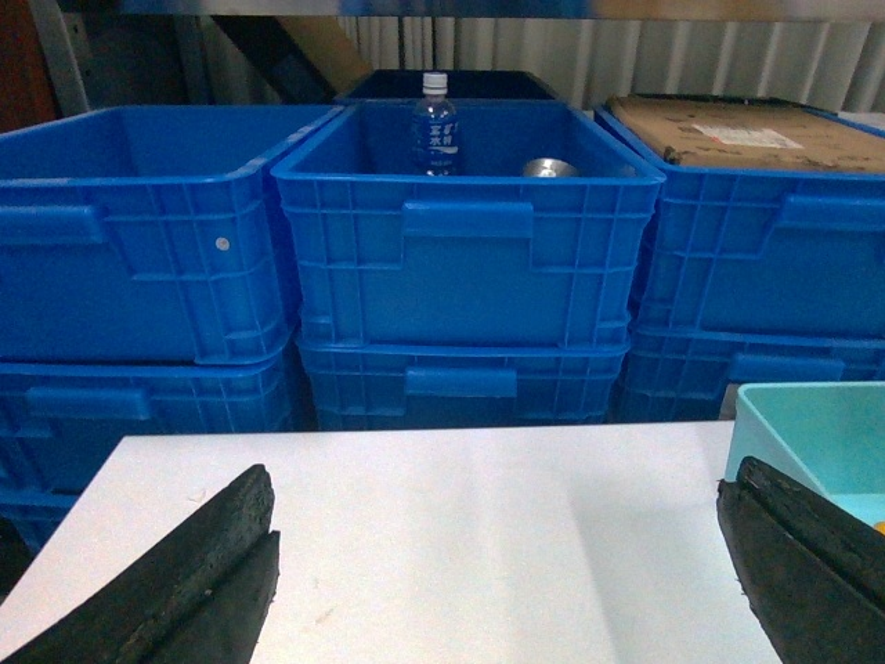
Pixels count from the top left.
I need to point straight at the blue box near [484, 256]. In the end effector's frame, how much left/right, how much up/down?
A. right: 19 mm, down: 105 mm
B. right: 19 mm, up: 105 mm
A. right: 19 mm, down: 105 mm
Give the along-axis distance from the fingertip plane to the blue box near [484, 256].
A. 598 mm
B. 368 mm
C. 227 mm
B. 368 mm
